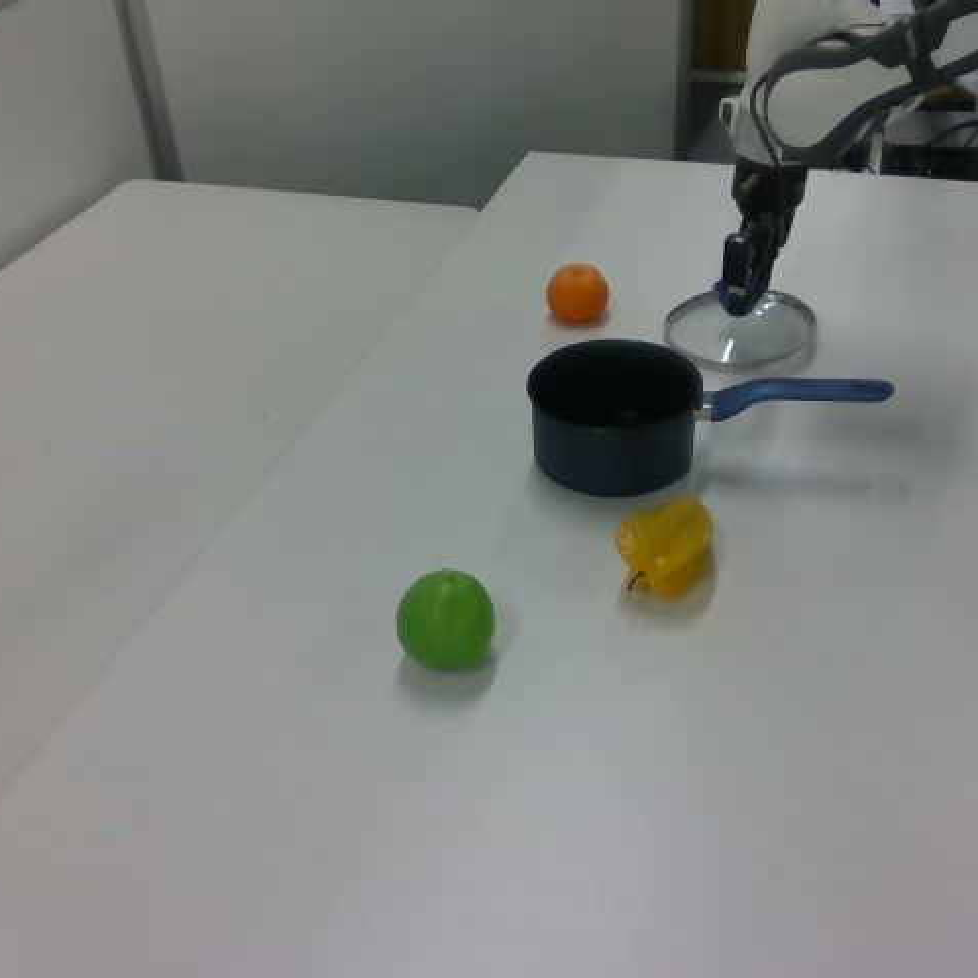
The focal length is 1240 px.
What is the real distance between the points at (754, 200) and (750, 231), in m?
0.033
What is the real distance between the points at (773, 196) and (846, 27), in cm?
18.3
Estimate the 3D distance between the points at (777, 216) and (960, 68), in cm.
33.8
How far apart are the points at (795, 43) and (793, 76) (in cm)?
9.9
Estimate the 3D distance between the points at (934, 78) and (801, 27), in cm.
18.2
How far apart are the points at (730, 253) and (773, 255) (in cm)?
10.4
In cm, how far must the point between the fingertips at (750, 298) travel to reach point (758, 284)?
2.7
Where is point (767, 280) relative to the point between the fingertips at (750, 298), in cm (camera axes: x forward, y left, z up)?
0.7, -2.0, 2.2
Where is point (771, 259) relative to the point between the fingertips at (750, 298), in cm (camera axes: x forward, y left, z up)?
-0.7, -2.1, 4.2
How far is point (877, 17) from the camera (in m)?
1.146
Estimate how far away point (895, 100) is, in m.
1.052
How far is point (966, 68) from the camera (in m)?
1.007
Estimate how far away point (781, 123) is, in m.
1.115
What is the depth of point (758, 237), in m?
1.310
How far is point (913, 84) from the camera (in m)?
1.036
